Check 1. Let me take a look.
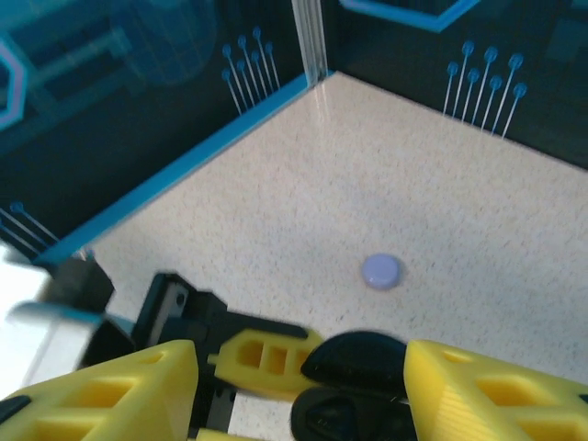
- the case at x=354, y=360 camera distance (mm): 135
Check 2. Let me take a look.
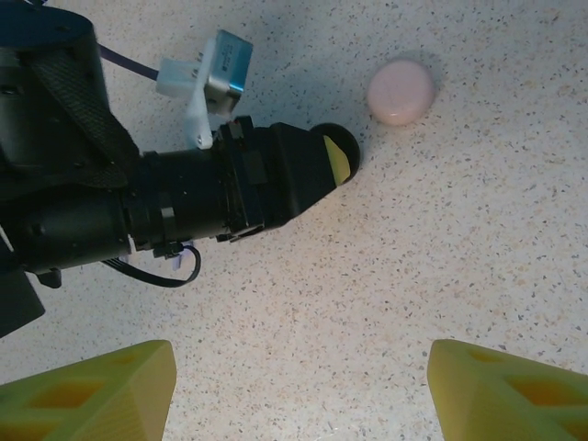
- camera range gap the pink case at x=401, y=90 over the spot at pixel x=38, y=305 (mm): 96
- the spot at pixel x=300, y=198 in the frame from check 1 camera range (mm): 588
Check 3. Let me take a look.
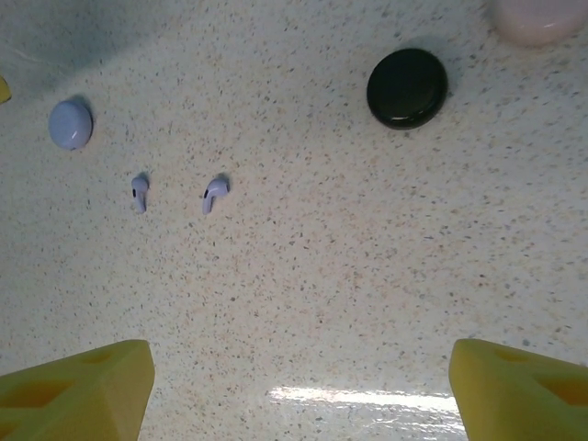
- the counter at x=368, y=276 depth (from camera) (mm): 247
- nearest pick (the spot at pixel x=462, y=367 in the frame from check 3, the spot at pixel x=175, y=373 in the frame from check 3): spot at pixel x=462, y=367 in the frame from check 3
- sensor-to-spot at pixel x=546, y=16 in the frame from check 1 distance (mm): 446
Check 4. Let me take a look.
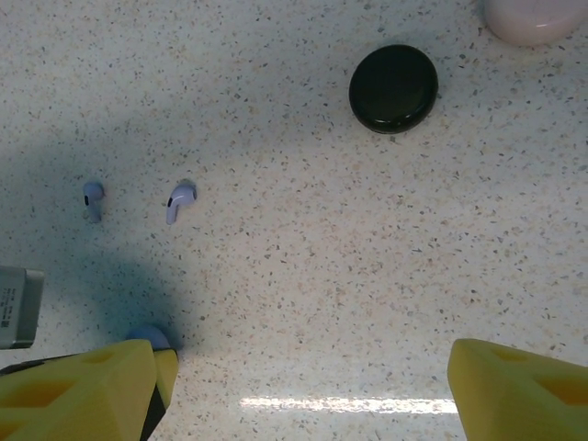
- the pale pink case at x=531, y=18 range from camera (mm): 175
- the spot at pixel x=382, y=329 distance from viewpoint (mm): 221
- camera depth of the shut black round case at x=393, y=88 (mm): 198
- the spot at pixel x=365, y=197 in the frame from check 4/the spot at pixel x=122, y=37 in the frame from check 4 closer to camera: spot at pixel x=365, y=197 in the frame from check 4
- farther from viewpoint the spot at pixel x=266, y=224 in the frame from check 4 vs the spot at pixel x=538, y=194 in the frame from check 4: spot at pixel x=266, y=224 in the frame from check 4
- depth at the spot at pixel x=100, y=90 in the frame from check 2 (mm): 148
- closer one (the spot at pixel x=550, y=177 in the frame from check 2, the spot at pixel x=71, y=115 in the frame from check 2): spot at pixel x=71, y=115 in the frame from check 2
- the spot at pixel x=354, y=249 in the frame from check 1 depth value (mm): 513
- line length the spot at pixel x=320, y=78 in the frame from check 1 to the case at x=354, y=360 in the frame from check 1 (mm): 794
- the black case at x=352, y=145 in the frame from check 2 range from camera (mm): 276
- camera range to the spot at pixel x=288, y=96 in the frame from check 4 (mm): 239
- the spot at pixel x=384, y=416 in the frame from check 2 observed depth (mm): 264
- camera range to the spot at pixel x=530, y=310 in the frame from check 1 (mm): 418
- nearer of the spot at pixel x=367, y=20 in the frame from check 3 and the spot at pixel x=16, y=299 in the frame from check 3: spot at pixel x=367, y=20 in the frame from check 3
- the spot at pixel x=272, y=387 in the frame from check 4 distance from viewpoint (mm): 247
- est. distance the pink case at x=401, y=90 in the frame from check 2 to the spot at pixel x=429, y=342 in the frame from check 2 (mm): 183
